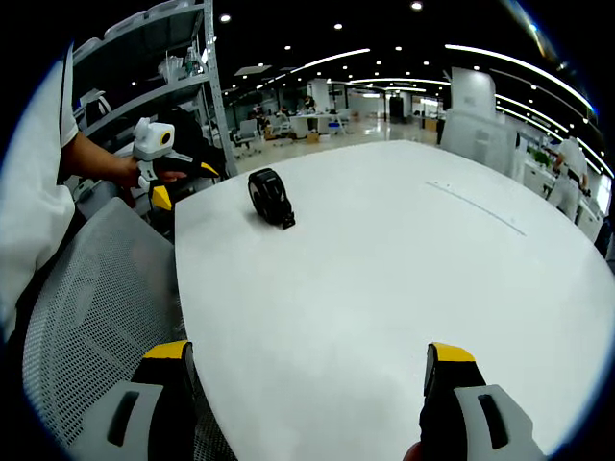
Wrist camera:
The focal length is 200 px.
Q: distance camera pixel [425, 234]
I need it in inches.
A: 10.6 in.
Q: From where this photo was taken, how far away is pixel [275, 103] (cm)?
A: 490.4 cm.
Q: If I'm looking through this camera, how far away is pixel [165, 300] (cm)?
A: 23.6 cm.
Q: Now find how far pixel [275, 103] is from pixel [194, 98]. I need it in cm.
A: 494.3 cm.
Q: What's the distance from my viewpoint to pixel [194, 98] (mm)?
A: 1029 mm.
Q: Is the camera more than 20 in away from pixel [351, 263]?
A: No.
